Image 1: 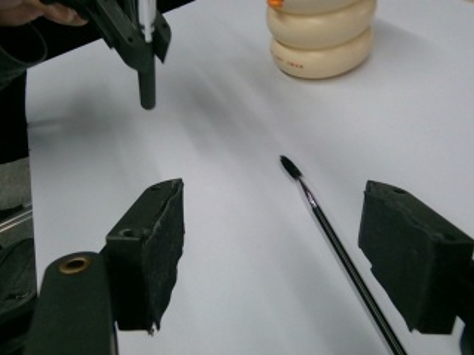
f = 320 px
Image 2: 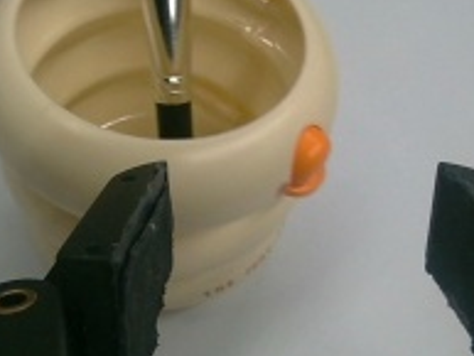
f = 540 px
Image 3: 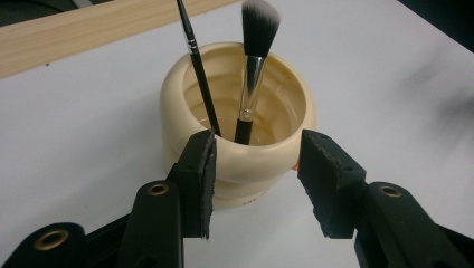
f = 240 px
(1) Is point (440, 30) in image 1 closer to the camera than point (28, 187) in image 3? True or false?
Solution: false
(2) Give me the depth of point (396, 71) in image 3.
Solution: 37.1 cm
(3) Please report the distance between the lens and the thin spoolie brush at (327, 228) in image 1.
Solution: 21.3 cm
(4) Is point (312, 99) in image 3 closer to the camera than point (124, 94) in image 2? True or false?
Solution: true
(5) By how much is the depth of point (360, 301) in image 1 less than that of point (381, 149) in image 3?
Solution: 10.3 cm
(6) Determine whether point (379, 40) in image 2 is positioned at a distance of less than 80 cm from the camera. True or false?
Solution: true
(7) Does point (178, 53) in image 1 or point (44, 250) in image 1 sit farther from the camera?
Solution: point (178, 53) in image 1
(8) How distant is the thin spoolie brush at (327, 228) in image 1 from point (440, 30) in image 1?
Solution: 26.7 cm
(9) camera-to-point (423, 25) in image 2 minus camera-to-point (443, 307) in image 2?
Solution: 9.3 cm
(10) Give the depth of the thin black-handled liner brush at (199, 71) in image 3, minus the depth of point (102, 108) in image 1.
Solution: -21.5 cm
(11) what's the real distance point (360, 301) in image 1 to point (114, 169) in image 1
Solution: 23.3 cm
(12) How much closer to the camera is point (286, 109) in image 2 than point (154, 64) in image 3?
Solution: 13.5 cm
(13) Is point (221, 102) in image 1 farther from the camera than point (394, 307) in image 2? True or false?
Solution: true
